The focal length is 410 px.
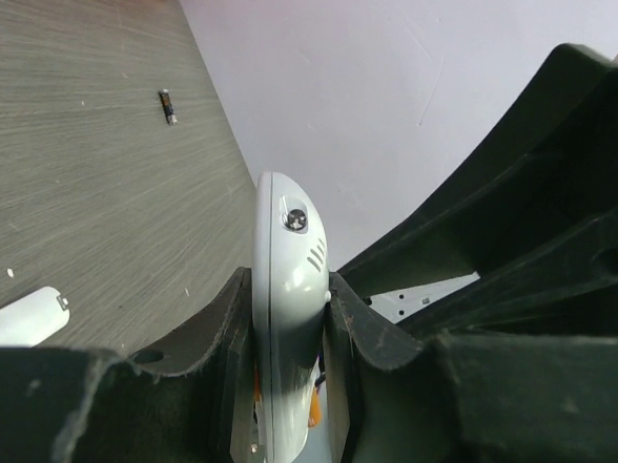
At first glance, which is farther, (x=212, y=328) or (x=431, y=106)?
(x=431, y=106)

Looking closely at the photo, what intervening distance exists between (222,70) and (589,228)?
688 millimetres

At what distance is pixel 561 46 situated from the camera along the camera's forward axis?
138 millimetres

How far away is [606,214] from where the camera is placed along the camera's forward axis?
12.0 centimetres

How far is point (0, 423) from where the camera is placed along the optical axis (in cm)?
2.9

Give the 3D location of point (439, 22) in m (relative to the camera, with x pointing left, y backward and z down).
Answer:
(-0.208, -0.655, -0.333)

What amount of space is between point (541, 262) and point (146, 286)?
0.306 metres

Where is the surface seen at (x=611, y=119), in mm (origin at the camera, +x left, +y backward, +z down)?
(-97, -133, -36)

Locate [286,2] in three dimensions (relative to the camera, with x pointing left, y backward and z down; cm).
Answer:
(3.7, -66.8, -37.5)

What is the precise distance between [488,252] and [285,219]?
0.370 ft

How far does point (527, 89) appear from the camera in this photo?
146 mm

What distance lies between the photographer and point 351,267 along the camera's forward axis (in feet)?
0.500

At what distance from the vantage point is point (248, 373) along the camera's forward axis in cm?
10.8

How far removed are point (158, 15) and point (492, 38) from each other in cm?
50.7

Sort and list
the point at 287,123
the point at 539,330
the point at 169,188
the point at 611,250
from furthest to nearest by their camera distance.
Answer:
the point at 287,123 → the point at 169,188 → the point at 539,330 → the point at 611,250

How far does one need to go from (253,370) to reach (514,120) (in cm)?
12.2

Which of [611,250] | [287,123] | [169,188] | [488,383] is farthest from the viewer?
[287,123]

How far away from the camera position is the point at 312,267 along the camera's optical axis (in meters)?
0.095

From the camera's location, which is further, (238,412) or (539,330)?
(539,330)

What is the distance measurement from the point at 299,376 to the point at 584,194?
4.54 inches

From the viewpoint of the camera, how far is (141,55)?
1.538ft

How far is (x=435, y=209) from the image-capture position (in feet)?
0.493

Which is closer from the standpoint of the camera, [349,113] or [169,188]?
[169,188]
